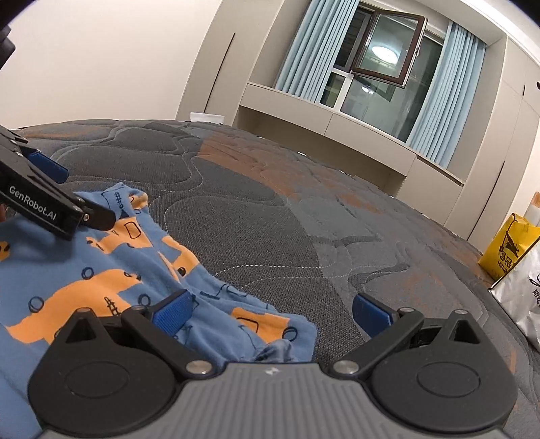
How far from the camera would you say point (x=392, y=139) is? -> Maybe 1.521m.
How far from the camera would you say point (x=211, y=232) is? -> Maybe 0.261m.
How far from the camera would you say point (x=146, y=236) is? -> Maybe 0.183m.
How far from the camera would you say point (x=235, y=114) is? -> Maybe 1.745m.
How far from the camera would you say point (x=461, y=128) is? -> Maybe 1.650m.
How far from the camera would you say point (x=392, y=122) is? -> Maybe 2.161m.
